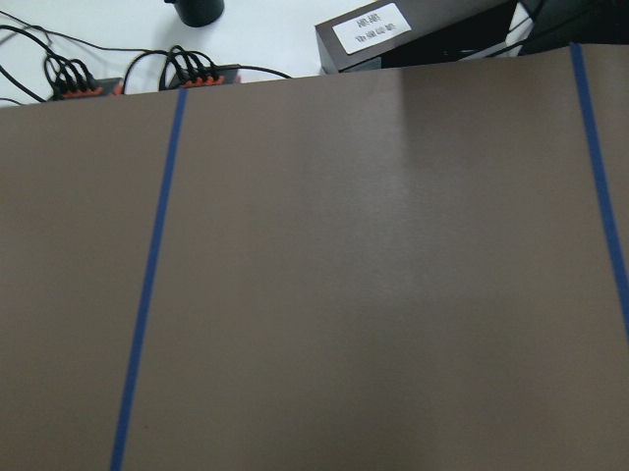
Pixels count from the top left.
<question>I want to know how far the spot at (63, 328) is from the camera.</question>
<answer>41.3 centimetres.</answer>
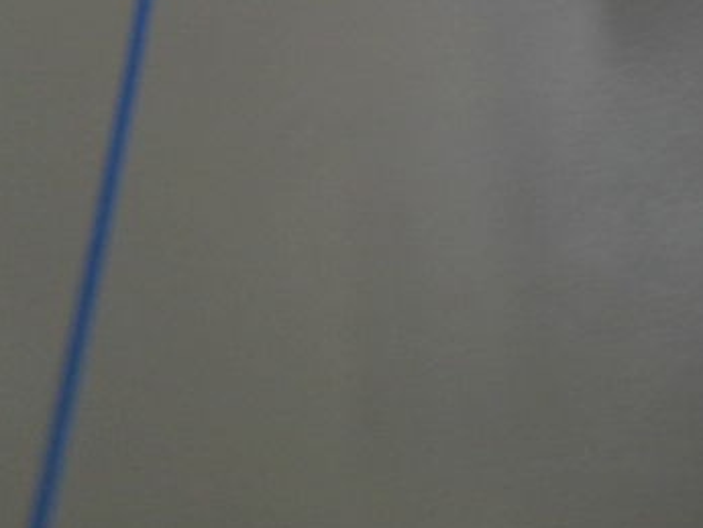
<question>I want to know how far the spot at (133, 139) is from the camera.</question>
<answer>47.6 centimetres.</answer>
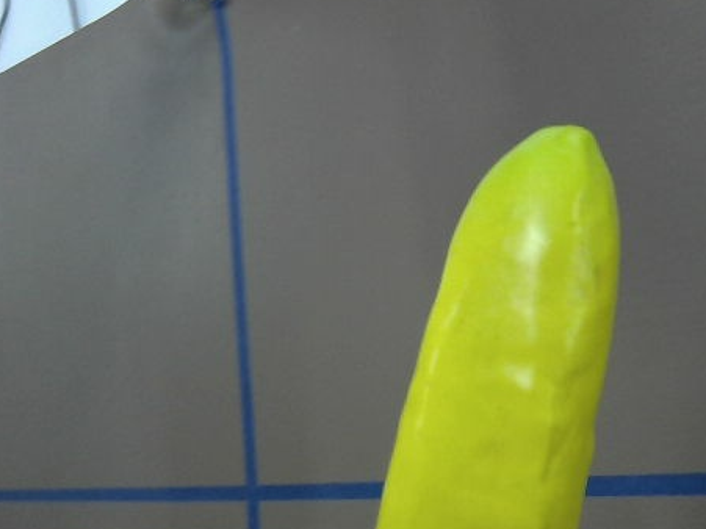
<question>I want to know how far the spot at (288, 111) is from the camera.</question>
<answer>50.1 centimetres.</answer>
